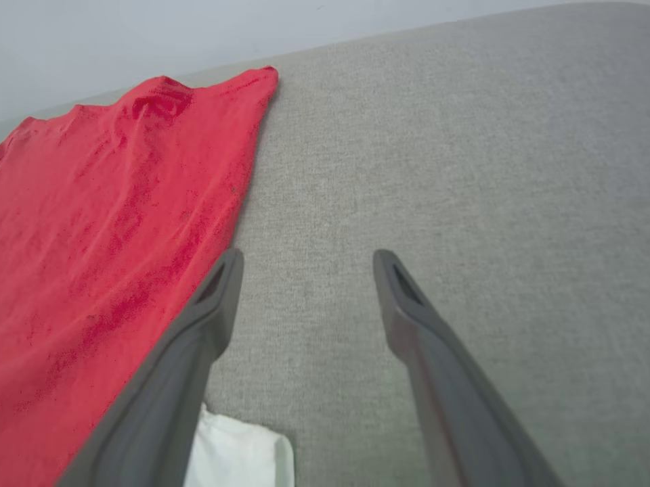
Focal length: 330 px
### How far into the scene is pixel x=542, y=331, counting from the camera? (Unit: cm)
16.1 cm

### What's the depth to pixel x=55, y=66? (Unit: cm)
50.8 cm

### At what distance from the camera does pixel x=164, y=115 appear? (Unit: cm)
29.3 cm

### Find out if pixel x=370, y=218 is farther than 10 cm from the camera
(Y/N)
Y

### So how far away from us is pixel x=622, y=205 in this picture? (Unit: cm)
18.8 cm

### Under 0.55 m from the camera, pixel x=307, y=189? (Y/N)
Y

